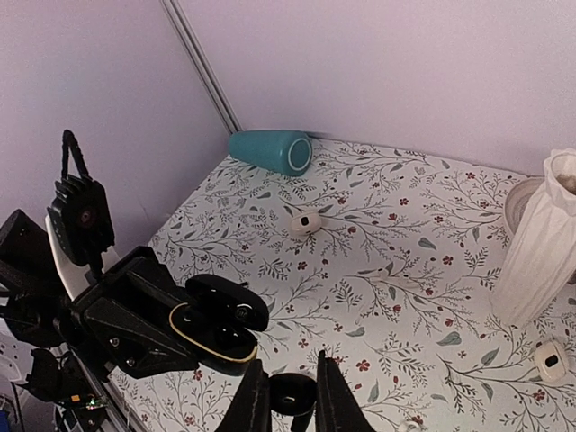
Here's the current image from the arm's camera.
| pixel (x=76, y=20) z-depth | 46 centimetres |
| teal speaker position in the image | (x=271, y=151) |
| camera-to-pixel (x=475, y=319) distance | 35 centimetres |
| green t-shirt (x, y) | No green t-shirt in view |
